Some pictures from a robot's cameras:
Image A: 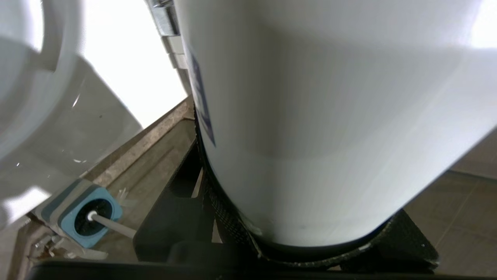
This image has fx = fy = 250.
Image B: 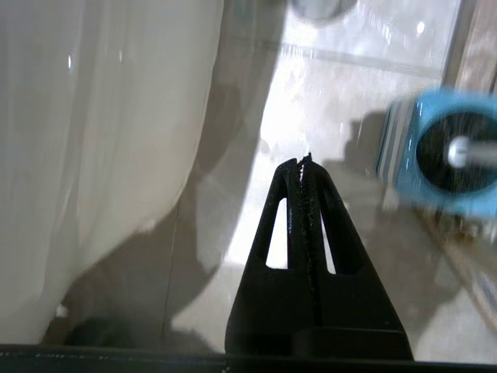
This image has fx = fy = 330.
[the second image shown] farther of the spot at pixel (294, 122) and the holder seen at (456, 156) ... The spot at pixel (294, 122)
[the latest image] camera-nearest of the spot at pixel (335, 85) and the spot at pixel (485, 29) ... The spot at pixel (485, 29)
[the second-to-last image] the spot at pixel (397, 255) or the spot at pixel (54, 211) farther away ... The spot at pixel (54, 211)
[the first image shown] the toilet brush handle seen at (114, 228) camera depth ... 0.50 meters
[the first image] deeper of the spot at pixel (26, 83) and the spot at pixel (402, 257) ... The spot at pixel (26, 83)
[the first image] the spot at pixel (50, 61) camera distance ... 0.24 meters
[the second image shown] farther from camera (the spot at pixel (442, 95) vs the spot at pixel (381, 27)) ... The spot at pixel (381, 27)
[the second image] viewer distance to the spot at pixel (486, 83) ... 0.37 meters
